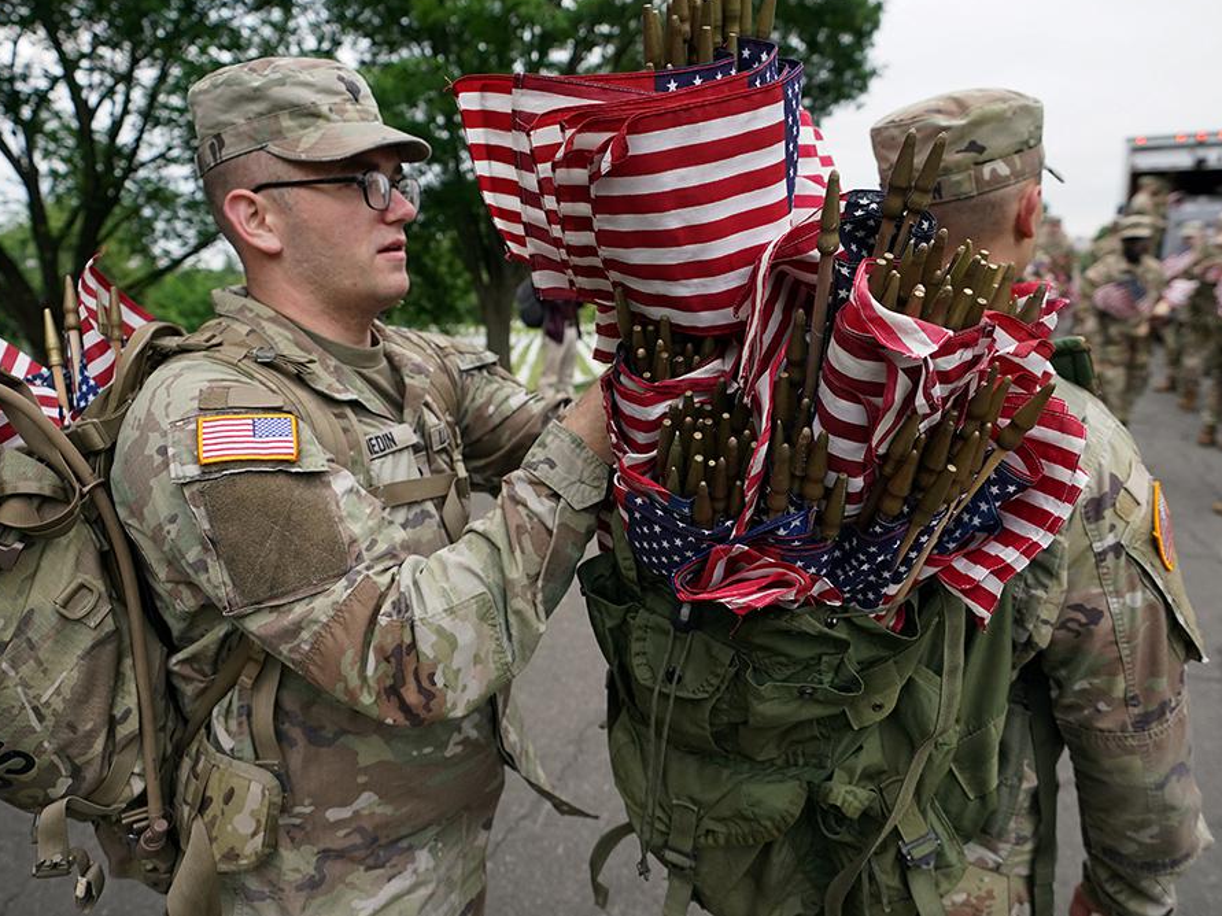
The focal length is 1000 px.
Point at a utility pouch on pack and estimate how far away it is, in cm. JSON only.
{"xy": [229, 806], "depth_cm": 108.9}
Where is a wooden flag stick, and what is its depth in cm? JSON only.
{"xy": [55, 361], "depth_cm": 137.1}
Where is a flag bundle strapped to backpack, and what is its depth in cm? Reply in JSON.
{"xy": [778, 328], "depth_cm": 93.5}
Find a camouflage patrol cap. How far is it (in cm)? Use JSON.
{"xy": [291, 114], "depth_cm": 120.2}
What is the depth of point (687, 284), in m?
0.91
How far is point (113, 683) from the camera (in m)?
1.07
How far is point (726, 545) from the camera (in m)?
0.93
